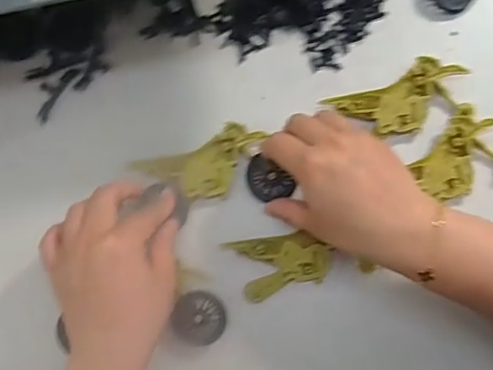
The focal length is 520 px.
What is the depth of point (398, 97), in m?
0.38
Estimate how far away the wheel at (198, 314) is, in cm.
36.8
